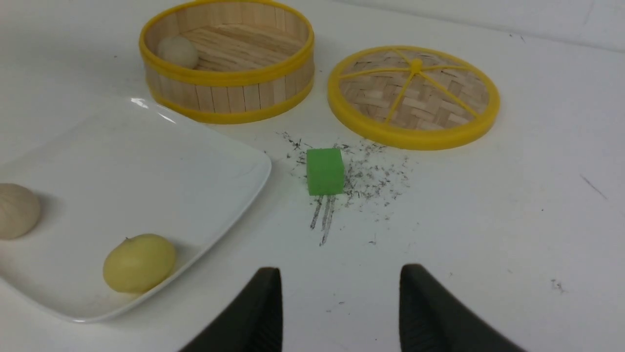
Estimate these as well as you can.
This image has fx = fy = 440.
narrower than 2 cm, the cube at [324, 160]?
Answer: No
